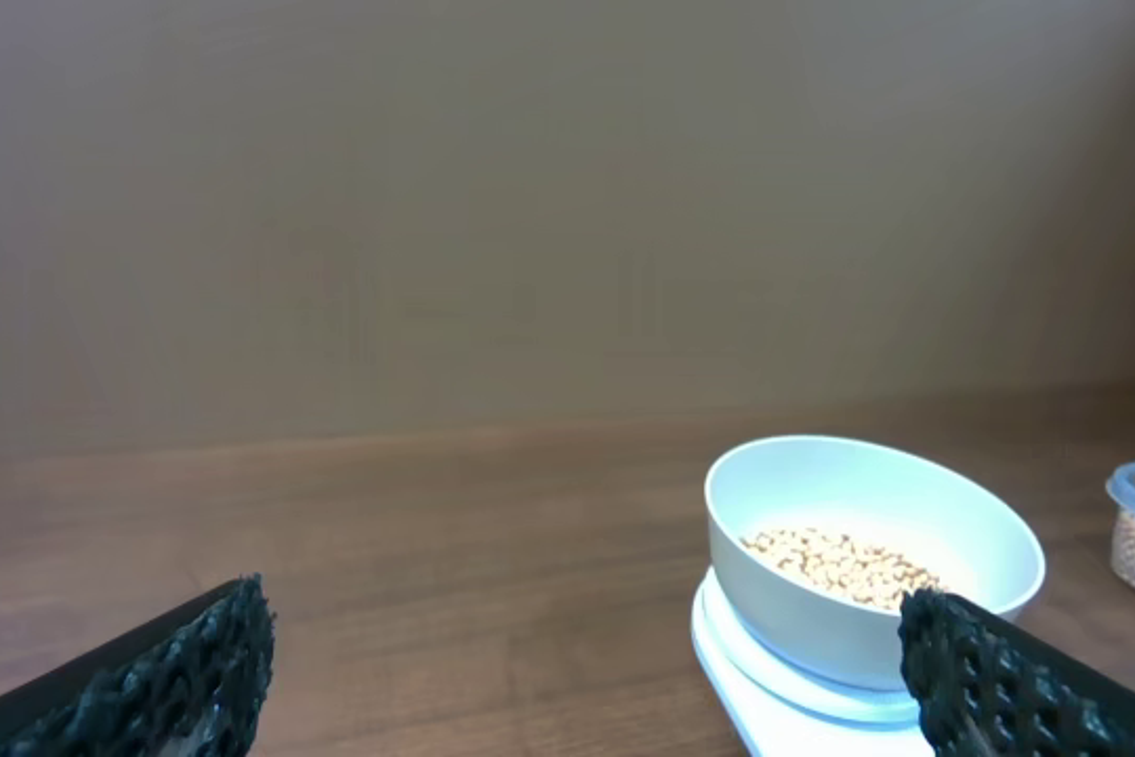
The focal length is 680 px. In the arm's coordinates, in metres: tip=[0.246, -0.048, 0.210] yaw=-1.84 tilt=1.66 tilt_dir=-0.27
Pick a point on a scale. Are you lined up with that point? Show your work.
Scale: pixel (801, 713)
Where the gripper would land if it went straight down: below the picture
Gap right in the picture ≈ 0.106 m
Gap up in the picture ≈ 0.172 m
Picture right, in the arm's axes = (cos(yaw), sin(yaw)) = (cos(-1.84), sin(-1.84)) = (-0.266, -0.964)
Picture up, in the arm's axes = (-sin(yaw), cos(yaw)) = (0.964, -0.266)
Move = gap right × picture right + gap up × picture up = 0.106 × (-0.266, -0.964) + 0.172 × (0.964, -0.266) = (0.138, -0.148) m
Goal = tip + move = (0.246, -0.048) + (0.138, -0.148) = (0.384, -0.196) m
Distance to move = √(0.138² + (-0.148)²) = 0.202 m
Lined up (within 0.02 m)? 0.202 ≥ 0.02, so no
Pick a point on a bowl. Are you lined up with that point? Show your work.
Bowl: pixel (848, 486)
Where the gripper would land if it went straight down: below the picture
Gap right in the picture ≈ 0.162 m
Gap up in the picture ≈ 0.303 m
Picture right, in the arm's axes = (cos(yaw), sin(yaw)) = (cos(-1.84), sin(-1.84)) = (-0.266, -0.964)
Picture up, in the arm's axes = (-sin(yaw), cos(yaw)) = (0.964, -0.266)
Move = gap right × picture right + gap up × picture up = 0.162 × (-0.266, -0.964) + 0.303 × (0.964, -0.266) = (0.249, -0.237) m
Goal = tip + move = (0.246, -0.048) + (0.249, -0.237) = (0.495, -0.285) m
Distance to move = √(0.249² + (-0.237)²) = 0.344 m
Lined up (within 0.02 m)? 0.344 ≥ 0.02, so no
